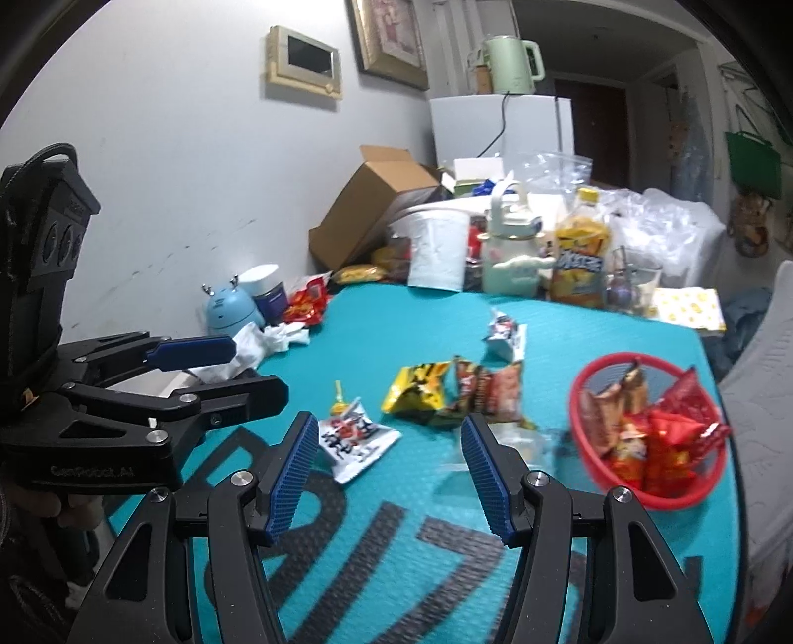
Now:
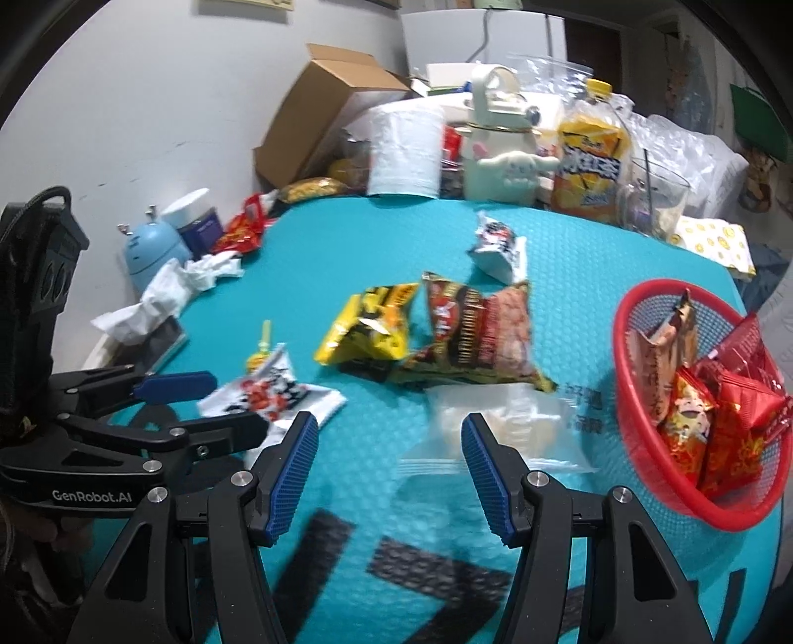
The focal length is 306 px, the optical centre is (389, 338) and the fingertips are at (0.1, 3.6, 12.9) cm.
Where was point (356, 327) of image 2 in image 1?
[410, 389]
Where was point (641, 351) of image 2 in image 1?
[592, 402]
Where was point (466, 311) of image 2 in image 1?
[480, 381]
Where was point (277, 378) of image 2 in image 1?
[358, 419]
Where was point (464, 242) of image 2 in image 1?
[480, 330]
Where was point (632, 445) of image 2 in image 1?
[586, 463]
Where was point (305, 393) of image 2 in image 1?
[376, 429]
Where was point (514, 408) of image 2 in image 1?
[505, 436]
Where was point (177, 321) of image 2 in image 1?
[255, 372]
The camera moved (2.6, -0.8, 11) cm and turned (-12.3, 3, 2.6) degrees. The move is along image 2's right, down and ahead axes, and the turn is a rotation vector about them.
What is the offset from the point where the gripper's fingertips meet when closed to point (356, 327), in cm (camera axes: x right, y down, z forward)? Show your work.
In image 1: (410, 389)
Lens distortion: small
Without the rotation = (410, 389) rotated by (12.3, -3, -2.6) degrees = (395, 322)
Shift in x = 395 - 356 = 39 px
Pixels from centre = 395 - 389 = 6 px
Depth = (focal length · move right - pixels from centre · move ahead) / shift = (306 · 2.6 - 6 · 11) / 39 = (795.6 - 66) / 39 = 729.6 / 39 = 18.7 cm
Right of the camera = (x - centre x) · depth / focal length = (356 - 389) · 18.7 / 306 = -2.0 cm
Down from the camera = (y - centre y) · depth / focal length = (327 - 338) · 18.7 / 306 = -0.7 cm
From the fingertips = (right, down, depth) - fingertips = (-2.0, -0.7, 18.7) - (0.1, 3.6, 12.9) = (-2.1, -4.3, 5.8) cm
Between the fingers? no
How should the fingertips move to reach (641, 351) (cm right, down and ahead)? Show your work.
In image 1: (592, 402)
Lens distortion: too large to triangulate
Estimated depth ≈ 12.6 cm
Right of the camera ≈ 13.9 cm
Down from the camera ≈ 0.7 cm
From the fingertips = (right, down, depth) - fingertips = (13.9, 0.7, 12.6) - (0.1, 3.6, 12.9) = (13.8, -2.9, -0.3) cm
Between the fingers? no
